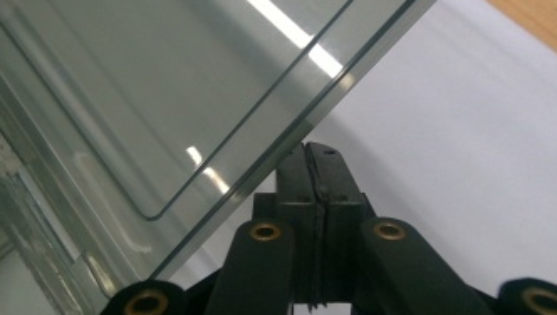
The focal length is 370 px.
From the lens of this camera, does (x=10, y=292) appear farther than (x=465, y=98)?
No

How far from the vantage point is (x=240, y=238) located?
0.07 metres

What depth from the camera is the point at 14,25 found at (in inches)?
5.98

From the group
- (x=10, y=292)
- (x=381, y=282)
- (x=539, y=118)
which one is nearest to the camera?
(x=381, y=282)

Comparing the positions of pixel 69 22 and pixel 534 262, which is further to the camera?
pixel 69 22

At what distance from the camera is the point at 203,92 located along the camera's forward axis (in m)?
0.14

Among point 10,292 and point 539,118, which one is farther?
point 539,118

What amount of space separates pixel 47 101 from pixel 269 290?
128 millimetres

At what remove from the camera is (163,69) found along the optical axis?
14.3 cm

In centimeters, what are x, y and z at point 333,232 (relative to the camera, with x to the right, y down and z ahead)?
(1.1, 1.6, 7.7)

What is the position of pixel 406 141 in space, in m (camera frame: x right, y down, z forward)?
(0.050, -0.006, 0.144)

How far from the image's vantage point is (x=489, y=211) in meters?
0.14

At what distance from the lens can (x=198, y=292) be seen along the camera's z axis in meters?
0.06

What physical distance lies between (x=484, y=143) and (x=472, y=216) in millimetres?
30

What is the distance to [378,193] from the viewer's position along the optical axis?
13.7 centimetres

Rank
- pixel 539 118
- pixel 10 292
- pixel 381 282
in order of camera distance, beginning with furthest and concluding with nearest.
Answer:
pixel 539 118
pixel 10 292
pixel 381 282

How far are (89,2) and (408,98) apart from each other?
0.14 m

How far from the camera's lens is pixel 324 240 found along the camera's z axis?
78 mm

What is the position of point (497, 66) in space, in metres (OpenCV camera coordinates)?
(0.093, -0.039, 0.154)

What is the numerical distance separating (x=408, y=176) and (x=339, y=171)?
0.205ft

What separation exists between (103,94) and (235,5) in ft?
0.22

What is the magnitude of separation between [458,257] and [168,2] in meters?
0.15

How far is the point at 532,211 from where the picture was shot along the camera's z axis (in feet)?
0.44
